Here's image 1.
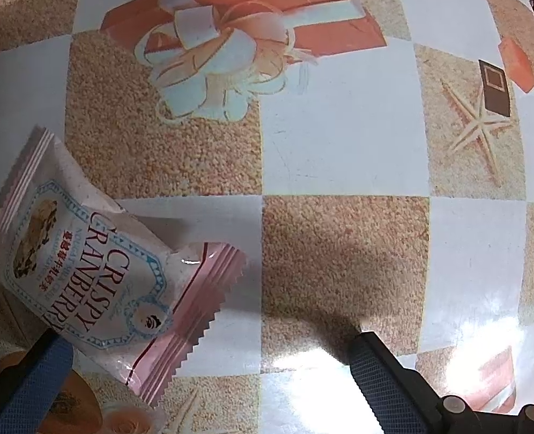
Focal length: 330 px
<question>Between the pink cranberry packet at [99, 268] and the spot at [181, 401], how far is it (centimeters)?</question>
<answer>5.1 cm</answer>
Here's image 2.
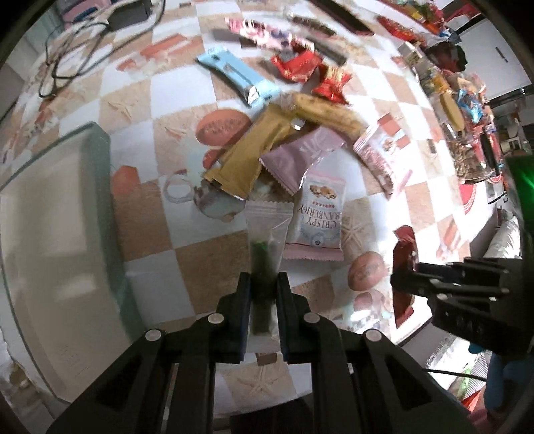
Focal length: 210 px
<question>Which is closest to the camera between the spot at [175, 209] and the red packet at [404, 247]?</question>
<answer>the red packet at [404, 247]</answer>
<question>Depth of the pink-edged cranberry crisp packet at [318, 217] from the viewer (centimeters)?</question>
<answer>17.6 cm</answer>
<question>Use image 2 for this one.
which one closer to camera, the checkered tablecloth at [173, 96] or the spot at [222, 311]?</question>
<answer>the spot at [222, 311]</answer>
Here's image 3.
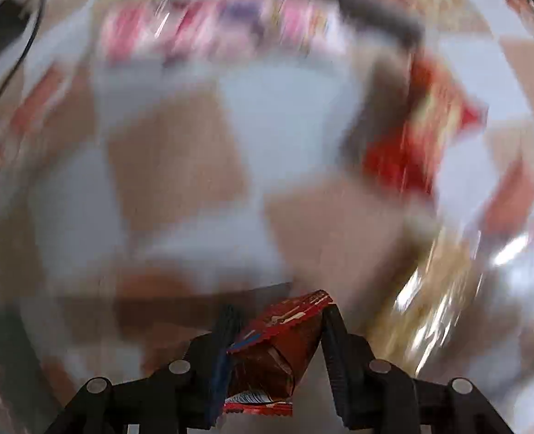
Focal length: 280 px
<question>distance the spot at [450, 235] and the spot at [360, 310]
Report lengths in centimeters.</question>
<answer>6.7 cm</answer>
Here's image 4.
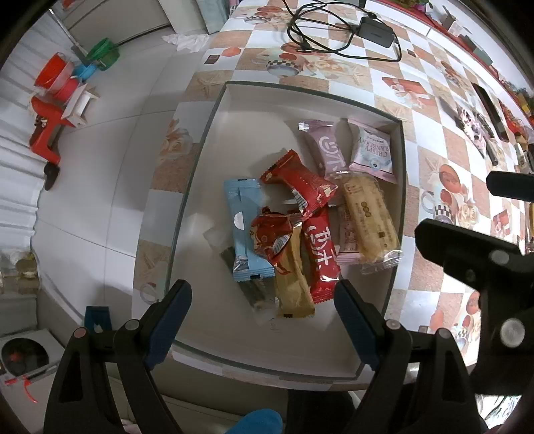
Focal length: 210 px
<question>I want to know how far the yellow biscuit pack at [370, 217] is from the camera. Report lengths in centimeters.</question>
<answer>16.8 cm</answer>
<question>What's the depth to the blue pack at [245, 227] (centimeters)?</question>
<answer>18.9 cm</answer>
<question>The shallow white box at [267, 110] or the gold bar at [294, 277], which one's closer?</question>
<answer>the gold bar</answer>
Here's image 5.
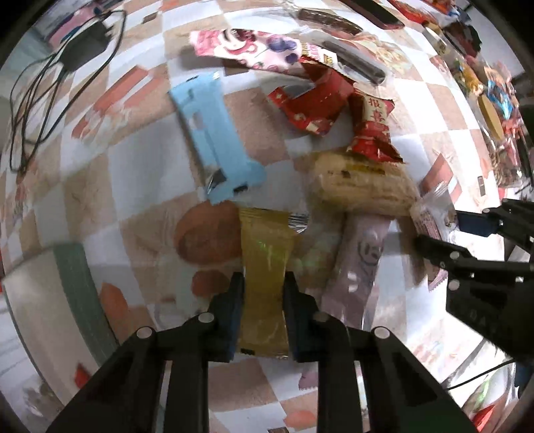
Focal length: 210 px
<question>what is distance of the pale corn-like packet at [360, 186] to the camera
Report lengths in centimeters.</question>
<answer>11.7 cm</answer>
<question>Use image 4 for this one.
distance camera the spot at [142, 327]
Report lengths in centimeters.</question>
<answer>6.7 cm</answer>
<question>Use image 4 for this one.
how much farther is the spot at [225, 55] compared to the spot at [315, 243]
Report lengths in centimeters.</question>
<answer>5.6 cm</answer>
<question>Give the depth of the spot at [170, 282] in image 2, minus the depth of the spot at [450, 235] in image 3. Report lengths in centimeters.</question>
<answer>3.0 cm</answer>
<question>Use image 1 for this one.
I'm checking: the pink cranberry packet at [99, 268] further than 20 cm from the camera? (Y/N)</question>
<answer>N</answer>
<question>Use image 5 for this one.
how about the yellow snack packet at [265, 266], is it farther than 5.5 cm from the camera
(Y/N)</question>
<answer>Y</answer>
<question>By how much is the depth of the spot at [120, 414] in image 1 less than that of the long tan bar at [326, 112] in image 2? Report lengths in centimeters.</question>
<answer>8.6 cm</answer>
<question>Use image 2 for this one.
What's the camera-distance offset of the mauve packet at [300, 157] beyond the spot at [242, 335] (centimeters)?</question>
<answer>10.0 cm</answer>
